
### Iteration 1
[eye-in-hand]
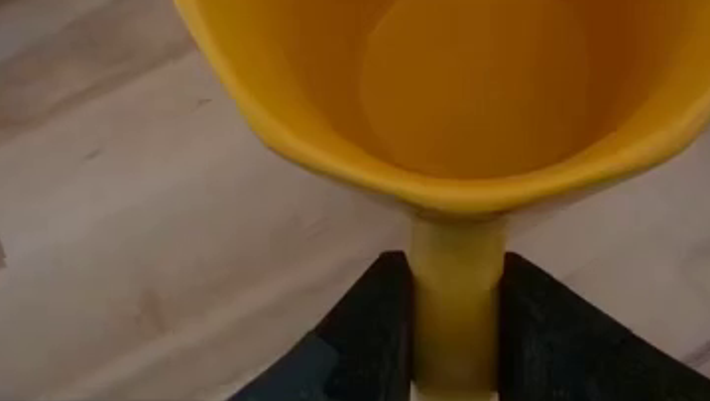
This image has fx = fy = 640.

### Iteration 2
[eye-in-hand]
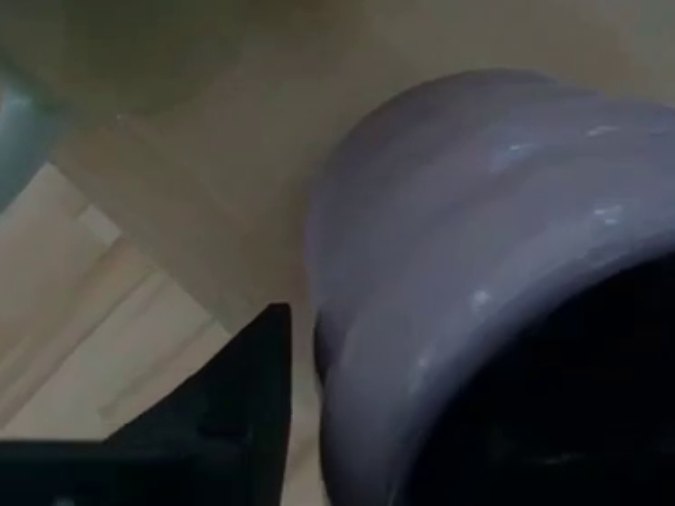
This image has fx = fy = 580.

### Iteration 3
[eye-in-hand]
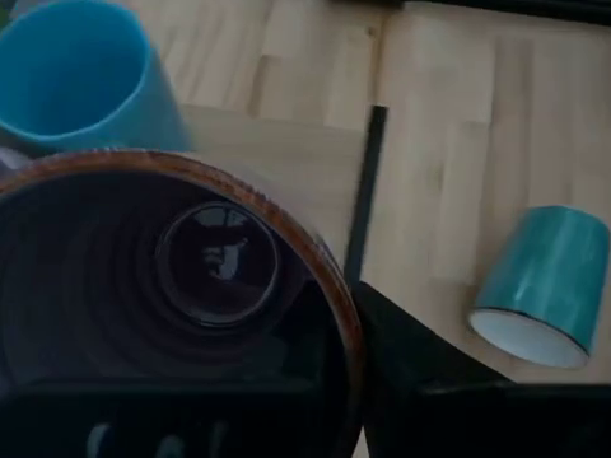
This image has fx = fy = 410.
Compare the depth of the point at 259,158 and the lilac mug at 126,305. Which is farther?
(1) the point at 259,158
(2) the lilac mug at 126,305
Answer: 1
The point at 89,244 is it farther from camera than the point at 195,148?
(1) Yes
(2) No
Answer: 2
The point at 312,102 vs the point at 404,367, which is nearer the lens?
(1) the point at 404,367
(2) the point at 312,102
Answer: 1
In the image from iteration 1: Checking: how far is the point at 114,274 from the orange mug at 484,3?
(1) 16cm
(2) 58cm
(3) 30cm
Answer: 1
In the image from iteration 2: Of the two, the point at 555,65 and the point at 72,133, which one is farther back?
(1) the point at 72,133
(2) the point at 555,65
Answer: 2
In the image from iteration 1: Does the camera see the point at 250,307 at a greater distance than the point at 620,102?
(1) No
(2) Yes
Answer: 2
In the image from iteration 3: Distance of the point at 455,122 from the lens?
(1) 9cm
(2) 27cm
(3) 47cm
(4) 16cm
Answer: 3
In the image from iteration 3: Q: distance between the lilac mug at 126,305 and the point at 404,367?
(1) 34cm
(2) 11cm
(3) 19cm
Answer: 2
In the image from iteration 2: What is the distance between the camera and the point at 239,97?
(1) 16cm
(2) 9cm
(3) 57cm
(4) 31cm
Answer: 1
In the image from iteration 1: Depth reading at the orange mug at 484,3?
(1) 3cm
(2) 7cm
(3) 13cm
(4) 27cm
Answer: 3
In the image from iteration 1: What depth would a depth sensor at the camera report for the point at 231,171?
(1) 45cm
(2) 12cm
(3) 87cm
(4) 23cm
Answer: 4
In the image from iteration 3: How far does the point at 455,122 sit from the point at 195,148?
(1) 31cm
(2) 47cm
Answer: 1
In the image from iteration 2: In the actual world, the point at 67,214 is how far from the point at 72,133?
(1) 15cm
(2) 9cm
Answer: 1
